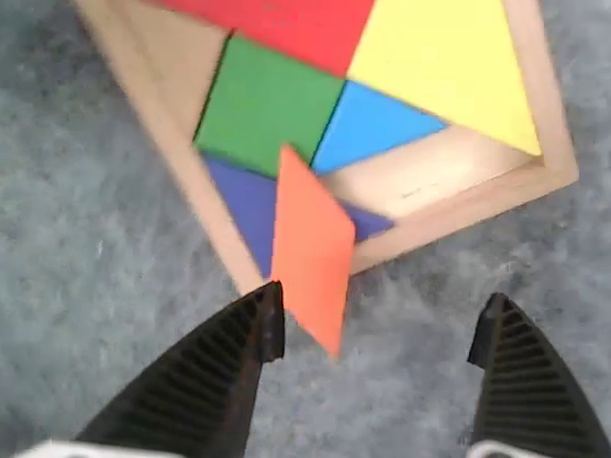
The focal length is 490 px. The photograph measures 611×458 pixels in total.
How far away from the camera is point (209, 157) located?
15.4 cm

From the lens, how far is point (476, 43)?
0.144 meters

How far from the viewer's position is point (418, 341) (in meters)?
0.190

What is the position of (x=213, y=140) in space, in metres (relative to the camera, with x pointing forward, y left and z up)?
(0.151, 0.028, 0.027)

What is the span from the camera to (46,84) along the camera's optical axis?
0.152 metres

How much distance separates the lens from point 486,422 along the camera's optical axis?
0.273 ft

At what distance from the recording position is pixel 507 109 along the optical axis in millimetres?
152

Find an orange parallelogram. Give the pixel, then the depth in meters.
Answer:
(313, 247), 0.156 meters

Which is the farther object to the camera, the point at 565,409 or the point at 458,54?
the point at 458,54

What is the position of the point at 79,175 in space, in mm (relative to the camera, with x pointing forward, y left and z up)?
(162, 72, 17)

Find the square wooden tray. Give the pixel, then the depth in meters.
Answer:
(552, 122), 0.154 meters

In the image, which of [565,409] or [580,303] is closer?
[565,409]

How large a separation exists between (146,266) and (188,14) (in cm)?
8.3

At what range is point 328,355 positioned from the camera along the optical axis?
7.49 inches

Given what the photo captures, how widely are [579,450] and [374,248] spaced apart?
0.096m

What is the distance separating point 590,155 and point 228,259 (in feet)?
0.423

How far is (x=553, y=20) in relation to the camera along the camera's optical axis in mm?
152

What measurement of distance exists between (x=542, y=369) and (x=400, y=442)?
0.413 ft
